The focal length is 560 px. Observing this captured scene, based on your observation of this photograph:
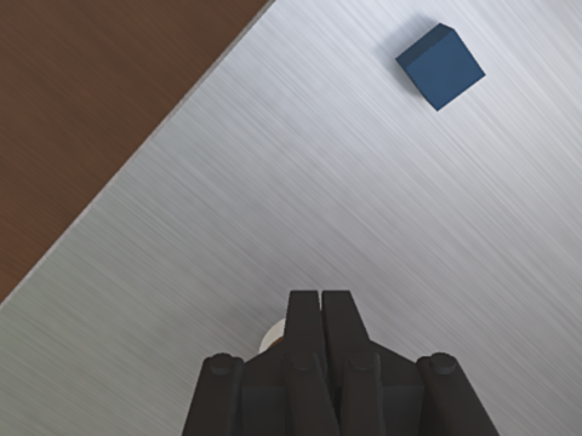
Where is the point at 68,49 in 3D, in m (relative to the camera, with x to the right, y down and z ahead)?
(-0.402, -0.305, 1.003)

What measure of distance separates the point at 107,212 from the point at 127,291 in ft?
0.15

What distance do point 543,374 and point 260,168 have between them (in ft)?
0.67

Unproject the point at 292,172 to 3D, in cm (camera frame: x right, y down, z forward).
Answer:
(0.1, -2.2, 27.4)

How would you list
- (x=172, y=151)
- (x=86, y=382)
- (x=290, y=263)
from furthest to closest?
(x=86, y=382) > (x=290, y=263) > (x=172, y=151)

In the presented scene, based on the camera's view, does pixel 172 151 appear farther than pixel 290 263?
No

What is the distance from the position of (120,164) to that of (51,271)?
0.84m

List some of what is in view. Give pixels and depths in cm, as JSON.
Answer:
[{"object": "cube", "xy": [440, 66], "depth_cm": 22.9}]

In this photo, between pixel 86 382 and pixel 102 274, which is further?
pixel 86 382

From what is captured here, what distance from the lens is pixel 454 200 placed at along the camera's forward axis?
28.0cm

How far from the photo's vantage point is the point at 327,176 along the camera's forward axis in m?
0.28

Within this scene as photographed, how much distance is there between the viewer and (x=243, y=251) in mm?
292

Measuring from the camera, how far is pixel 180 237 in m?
0.29

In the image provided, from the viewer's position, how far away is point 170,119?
26.2 cm

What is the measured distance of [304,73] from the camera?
0.25 metres

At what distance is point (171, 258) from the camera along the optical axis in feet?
0.96

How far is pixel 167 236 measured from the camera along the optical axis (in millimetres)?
288

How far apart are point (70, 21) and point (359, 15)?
2.917ft
